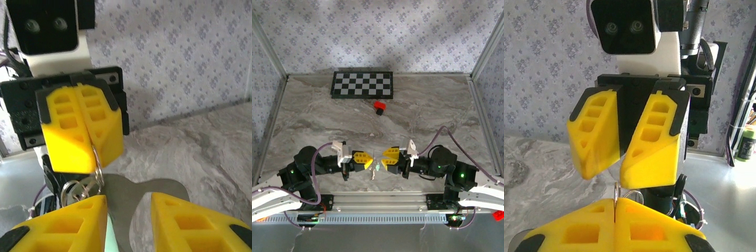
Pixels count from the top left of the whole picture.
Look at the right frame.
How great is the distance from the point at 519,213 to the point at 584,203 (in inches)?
5.53

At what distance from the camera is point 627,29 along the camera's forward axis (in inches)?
5.89

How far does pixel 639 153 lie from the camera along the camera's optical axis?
12.0 centimetres

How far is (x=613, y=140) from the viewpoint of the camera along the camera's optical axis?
161 mm

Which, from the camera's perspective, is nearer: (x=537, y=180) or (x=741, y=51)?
(x=537, y=180)

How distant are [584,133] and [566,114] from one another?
68.3 cm

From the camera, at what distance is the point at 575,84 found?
2.427 ft

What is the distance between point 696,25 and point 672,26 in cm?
8.2

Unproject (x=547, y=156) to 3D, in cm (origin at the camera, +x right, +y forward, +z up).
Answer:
(-24.9, 65.5, -9.2)

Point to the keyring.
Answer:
(615, 192)

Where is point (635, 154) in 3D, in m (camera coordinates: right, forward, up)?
(0.003, 0.121, -0.016)

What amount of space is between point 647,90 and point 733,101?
2.101 ft

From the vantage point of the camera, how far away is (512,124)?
0.812 meters

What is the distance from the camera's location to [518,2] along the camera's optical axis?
64.7 cm

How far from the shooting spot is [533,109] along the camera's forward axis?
2.570 ft

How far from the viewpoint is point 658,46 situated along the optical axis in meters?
0.167

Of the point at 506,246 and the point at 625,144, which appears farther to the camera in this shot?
the point at 506,246

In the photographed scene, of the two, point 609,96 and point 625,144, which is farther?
point 625,144
